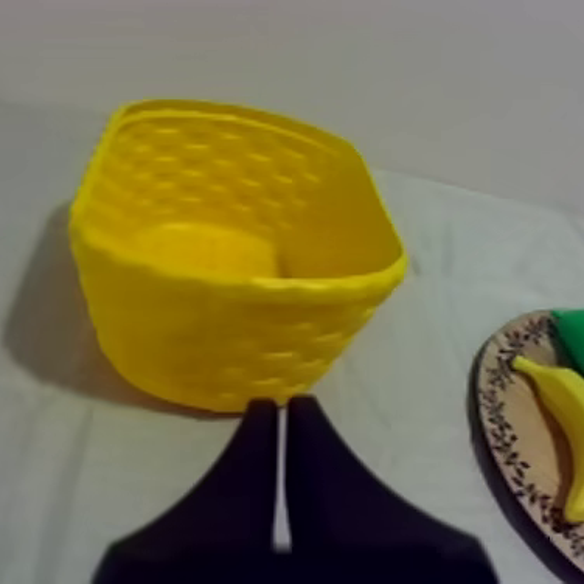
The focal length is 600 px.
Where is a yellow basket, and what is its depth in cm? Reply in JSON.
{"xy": [236, 244], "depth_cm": 50.9}
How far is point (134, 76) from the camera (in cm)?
64.3
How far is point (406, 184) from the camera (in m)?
0.69
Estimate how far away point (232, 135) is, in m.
0.47
